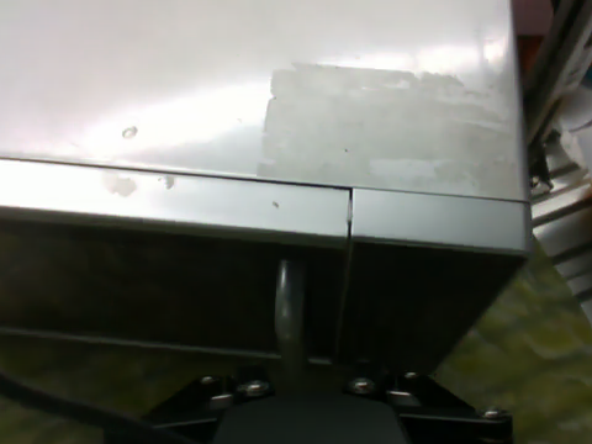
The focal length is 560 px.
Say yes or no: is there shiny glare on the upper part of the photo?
Yes
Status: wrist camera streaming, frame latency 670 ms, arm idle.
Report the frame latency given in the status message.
670 ms
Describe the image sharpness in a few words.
Slightly soft and grainy
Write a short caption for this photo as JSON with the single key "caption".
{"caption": "A silver metallic appliance or cabinet with a worn patch on top, seen from above a black gripper"}
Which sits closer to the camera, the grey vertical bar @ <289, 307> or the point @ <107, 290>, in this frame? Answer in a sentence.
The grey vertical bar is nearer.
